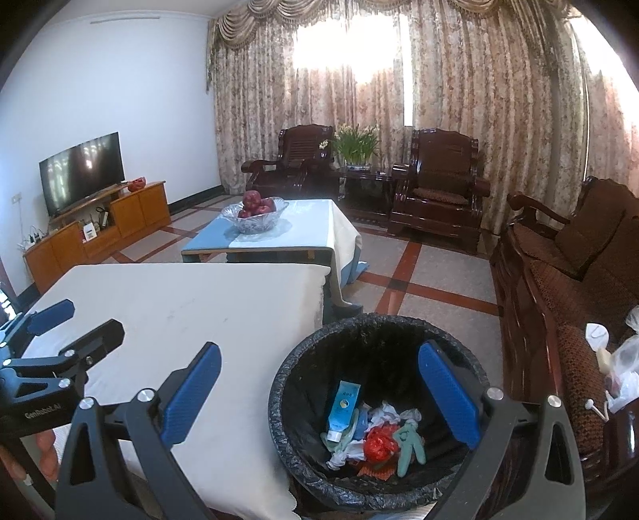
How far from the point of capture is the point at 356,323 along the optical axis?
0.435m

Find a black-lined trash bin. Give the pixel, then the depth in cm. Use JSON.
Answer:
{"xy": [376, 332], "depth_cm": 43.8}

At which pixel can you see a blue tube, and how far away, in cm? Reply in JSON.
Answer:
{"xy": [342, 404], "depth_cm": 45.5}

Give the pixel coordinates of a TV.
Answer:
(80, 172)

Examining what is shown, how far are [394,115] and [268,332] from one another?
268.1cm

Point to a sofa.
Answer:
[567, 280]

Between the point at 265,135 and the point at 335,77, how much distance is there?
133.1 cm

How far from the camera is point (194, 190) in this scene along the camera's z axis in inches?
135.61

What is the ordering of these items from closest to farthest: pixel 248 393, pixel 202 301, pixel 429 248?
pixel 248 393, pixel 202 301, pixel 429 248

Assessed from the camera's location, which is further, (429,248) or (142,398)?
(429,248)

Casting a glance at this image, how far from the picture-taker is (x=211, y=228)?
1.001 m

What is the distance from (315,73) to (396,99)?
1.076 metres

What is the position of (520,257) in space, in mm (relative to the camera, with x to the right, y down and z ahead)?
(1089, -84, 998)

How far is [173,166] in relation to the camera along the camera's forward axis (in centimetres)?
294.7

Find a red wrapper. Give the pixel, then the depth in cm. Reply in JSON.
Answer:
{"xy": [378, 442], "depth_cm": 36.6}

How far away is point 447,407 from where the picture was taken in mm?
83

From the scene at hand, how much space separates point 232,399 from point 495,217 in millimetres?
2844

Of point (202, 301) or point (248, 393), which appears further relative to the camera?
point (202, 301)

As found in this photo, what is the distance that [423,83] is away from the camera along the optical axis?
1862 mm

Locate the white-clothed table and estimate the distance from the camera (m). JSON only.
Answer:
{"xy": [208, 304], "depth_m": 0.545}

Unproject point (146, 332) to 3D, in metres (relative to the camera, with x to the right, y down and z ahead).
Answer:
(-0.403, 0.139, 0.454)

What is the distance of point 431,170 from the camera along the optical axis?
2.136m

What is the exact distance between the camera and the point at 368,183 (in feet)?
7.466
